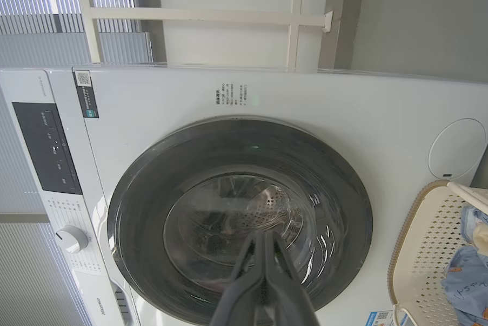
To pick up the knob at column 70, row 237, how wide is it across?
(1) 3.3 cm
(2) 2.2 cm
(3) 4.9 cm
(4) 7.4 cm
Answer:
(3)
